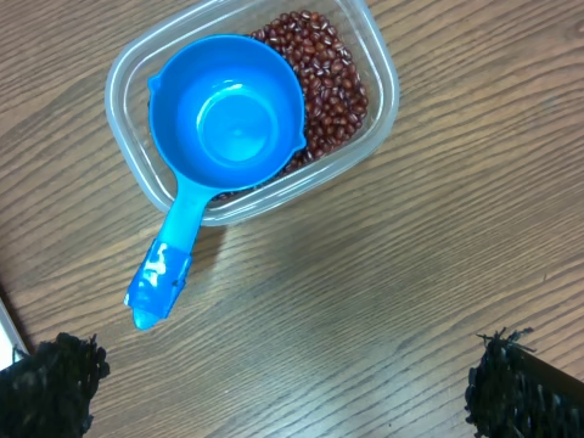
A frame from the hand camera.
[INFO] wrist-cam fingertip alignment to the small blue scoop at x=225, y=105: left by 4.4 cm, up by 3.0 cm
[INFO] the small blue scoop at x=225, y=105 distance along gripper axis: 19.6 cm
